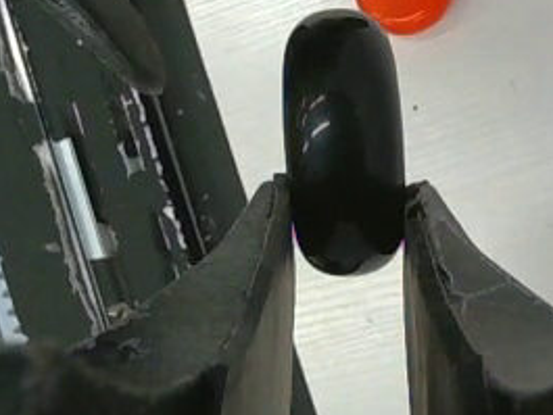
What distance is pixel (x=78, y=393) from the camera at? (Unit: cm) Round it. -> 4
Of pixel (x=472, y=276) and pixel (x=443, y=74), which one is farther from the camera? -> pixel (x=443, y=74)
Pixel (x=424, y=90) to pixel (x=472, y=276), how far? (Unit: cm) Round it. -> 31
